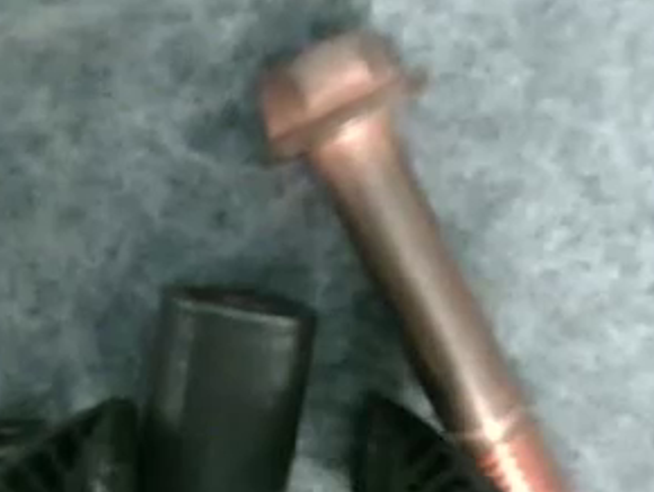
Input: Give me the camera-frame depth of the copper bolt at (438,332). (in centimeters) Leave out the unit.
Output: 11.2
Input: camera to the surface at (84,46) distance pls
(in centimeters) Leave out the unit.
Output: 11.9
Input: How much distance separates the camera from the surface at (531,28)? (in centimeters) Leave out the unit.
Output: 11.8
